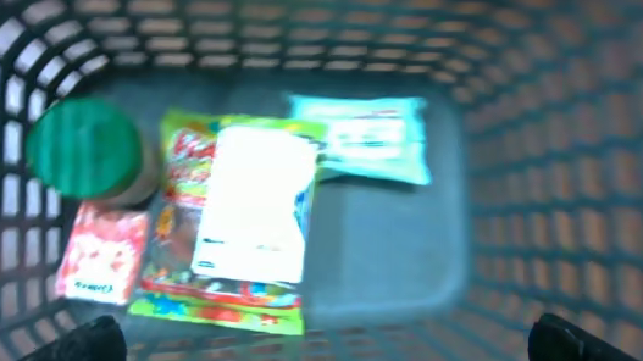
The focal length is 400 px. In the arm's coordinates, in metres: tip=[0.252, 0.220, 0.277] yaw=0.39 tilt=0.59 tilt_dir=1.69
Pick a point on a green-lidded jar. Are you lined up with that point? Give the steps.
Green-lidded jar: at (90, 156)
Spot straight below the gripper: (276, 269)
Error right in the image ≈ -0.123 m
Error up in the image ≈ 0.075 m
Image right, in the arm's axes = (cos(yaw), sin(yaw)) = (cos(0.39), sin(0.39)) = (0.925, 0.380)
Image up, in the arm's axes = (-sin(yaw), cos(yaw)) = (-0.380, 0.925)
Move = error right · image right + error up · image up = -0.123 · (0.925, 0.380) + 0.075 · (-0.380, 0.925) = (-0.142, 0.023) m
Goal = tip + move = (0.252, 0.220) + (-0.142, 0.023) = (0.110, 0.243) m
Distance to move = √((-0.142)² + 0.023²) = 0.144 m
Lined up (within 0.02 m)? 0.144 ≥ 0.02, so no
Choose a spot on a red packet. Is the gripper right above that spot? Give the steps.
Red packet: at (104, 251)
Spot straight below the gripper: (276, 269)
Error right in the image ≈ -0.131 m
Error up in the image ≈ 0.013 m
Image right, in the arm's axes = (cos(yaw), sin(yaw)) = (cos(0.39), sin(0.39)) = (0.925, 0.380)
Image up, in the arm's axes = (-sin(yaw), cos(yaw)) = (-0.380, 0.925)
Move = error right · image right + error up · image up = -0.131 · (0.925, 0.380) + 0.013 · (-0.380, 0.925) = (-0.126, -0.038) m
Goal = tip + move = (0.252, 0.220) + (-0.126, -0.038) = (0.126, 0.182) m
Distance to move = √((-0.126)² + (-0.038)²) = 0.132 m
Lined up (within 0.02 m)? 0.132 ≥ 0.02, so no
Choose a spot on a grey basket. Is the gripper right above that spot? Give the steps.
Grey basket: at (560, 223)
Spot straight below the gripper: (276, 269)
Error right in the image ≈ 0.194 m
Error up in the image ≈ 0.038 m
Image right, in the arm's axes = (cos(yaw), sin(yaw)) = (cos(0.39), sin(0.39)) = (0.925, 0.380)
Image up, in the arm's axes = (-sin(yaw), cos(yaw)) = (-0.380, 0.925)
Move = error right · image right + error up · image up = 0.194 · (0.925, 0.380) + 0.038 · (-0.380, 0.925) = (0.165, 0.109) m
Goal = tip + move = (0.252, 0.220) + (0.165, 0.109) = (0.417, 0.329) m
Distance to move = √(0.165² + 0.109²) = 0.198 m
Lined up (within 0.02 m)? 0.198 ≥ 0.02, so no
